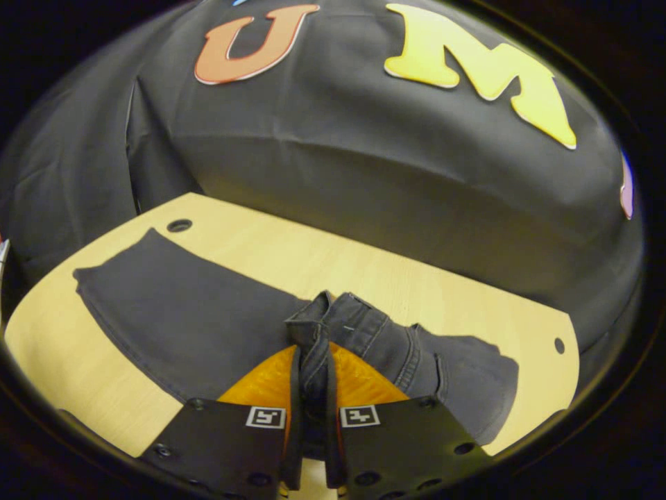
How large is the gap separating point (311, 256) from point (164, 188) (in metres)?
0.544

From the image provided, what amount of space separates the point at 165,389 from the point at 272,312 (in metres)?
0.152

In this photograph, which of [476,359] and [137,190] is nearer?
[476,359]

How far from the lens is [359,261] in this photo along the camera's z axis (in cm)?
36.6

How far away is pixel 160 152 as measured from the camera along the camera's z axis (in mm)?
432

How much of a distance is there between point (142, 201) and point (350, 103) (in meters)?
0.678

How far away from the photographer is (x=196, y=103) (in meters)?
0.362

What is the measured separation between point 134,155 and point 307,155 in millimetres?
549

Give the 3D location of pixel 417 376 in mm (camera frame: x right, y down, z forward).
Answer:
(76, 120, 153)

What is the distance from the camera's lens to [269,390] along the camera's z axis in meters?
0.082

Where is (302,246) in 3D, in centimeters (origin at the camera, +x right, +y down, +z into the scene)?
(-5.1, -0.7, 37.6)

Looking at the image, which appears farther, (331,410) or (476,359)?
(476,359)

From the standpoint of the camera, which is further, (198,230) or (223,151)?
(223,151)

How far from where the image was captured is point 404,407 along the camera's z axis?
63 millimetres

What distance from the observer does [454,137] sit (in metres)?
0.287

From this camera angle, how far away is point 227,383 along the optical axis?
14.2 cm

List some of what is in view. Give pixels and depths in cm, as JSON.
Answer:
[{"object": "wooden table", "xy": [349, 263], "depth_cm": 35.6}, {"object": "waistband", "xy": [365, 326], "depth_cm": 19.2}]

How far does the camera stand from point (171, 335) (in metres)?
0.169
